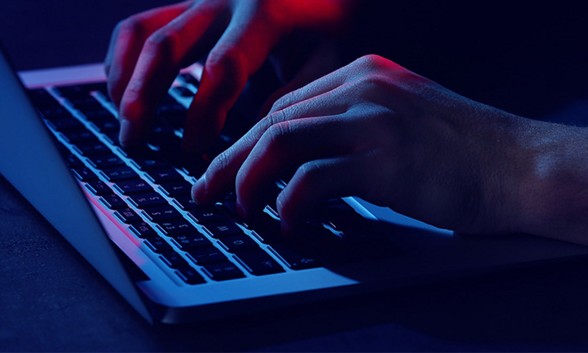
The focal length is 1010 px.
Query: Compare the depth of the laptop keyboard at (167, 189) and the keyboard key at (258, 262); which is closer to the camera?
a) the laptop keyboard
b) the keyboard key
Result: b) the keyboard key
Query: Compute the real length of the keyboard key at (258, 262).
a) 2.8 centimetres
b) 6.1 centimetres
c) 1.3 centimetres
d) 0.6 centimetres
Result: a) 2.8 centimetres
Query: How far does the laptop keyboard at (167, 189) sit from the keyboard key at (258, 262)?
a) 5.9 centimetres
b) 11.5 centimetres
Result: b) 11.5 centimetres
